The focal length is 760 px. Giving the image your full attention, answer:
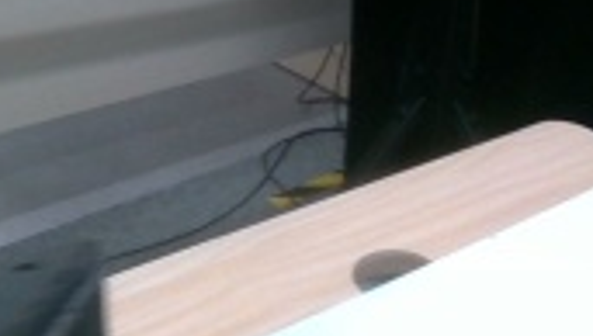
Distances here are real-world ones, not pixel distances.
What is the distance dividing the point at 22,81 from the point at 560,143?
3.554ft

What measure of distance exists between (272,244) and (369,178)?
3.432 feet

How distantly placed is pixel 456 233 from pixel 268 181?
134.2 centimetres

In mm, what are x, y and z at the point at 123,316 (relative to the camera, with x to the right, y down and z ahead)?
(-85, 74, 366)

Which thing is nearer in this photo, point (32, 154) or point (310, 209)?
point (310, 209)

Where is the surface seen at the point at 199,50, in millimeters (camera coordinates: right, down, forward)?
(-203, -243, 1604)

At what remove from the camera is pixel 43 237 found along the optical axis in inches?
60.28

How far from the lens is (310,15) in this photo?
5.791 feet

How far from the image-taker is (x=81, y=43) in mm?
1418

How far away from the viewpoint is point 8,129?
1395 millimetres

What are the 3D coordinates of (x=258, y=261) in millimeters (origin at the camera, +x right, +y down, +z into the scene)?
(-21, 52, 410)

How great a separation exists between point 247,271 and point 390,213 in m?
0.104

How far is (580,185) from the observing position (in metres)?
0.492

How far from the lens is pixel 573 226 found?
416mm

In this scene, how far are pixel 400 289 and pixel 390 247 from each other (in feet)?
0.220

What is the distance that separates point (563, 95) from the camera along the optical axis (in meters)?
1.236

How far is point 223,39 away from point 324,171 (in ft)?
1.318

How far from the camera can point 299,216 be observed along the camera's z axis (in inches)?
17.81

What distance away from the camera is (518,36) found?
1301mm
